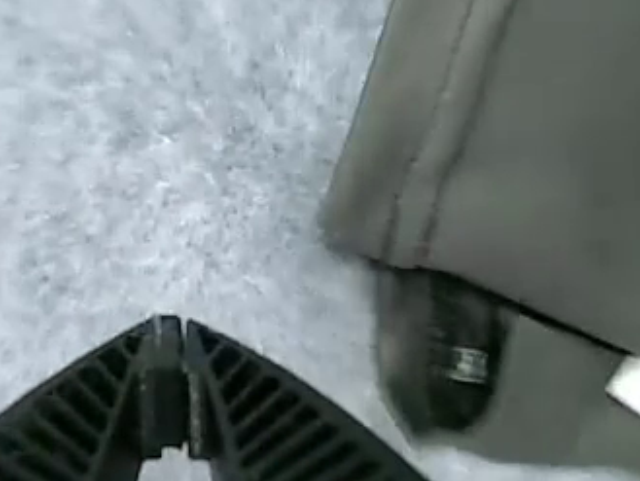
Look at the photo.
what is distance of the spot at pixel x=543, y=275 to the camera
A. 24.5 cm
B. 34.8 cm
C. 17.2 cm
C
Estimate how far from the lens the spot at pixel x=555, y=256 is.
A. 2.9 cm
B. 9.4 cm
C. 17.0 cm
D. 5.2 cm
C
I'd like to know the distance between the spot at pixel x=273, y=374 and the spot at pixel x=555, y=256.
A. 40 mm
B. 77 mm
B
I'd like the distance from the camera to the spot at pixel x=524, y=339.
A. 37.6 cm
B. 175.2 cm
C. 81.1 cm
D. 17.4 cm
D
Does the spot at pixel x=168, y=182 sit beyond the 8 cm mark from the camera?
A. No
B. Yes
B
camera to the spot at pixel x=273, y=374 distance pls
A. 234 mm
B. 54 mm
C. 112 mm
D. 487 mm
C
